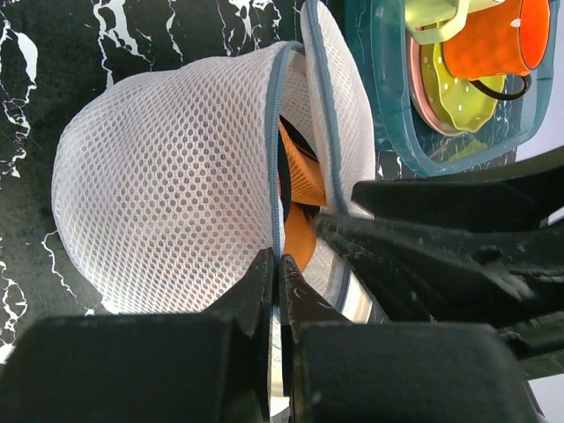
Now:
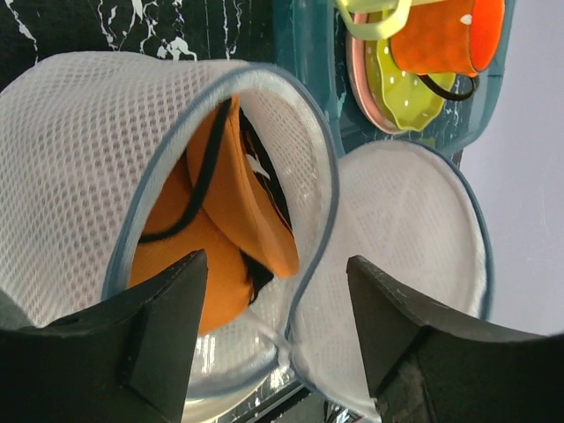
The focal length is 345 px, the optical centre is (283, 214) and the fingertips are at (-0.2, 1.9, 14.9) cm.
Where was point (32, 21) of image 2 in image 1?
[181, 41]
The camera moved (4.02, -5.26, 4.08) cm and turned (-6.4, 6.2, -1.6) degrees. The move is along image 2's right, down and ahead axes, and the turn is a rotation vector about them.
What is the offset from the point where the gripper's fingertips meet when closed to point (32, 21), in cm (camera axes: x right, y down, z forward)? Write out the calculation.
Same point in image 1: (181, 41)
Lens distortion: small
Corrected for the turn = (181, 41) rotated by (6.4, -6.2, 1.6) degrees = (136, -22)
Parallax in x = 136 - 32 = 104 px
Pixels from centre = 136 - 283 = -147 px
Depth = (focal length · move right - pixels from centre · move ahead) / parallax = (345 · 4.02 - (-147) · 4.08) / 104 = (1386.9 - (-599.76)) / 104 = 1986.66 / 104 = 19.1 cm
Right of the camera ≈ -14.1 cm
Down from the camera ≈ -10.8 cm
Offset = (right, down, depth) - fingertips = (-14.1, -10.8, 19.1) - (-0.2, 1.9, 14.9) = (-13.9, -12.7, 4.2) cm
If I closed now, would that point be between the fingertips? no
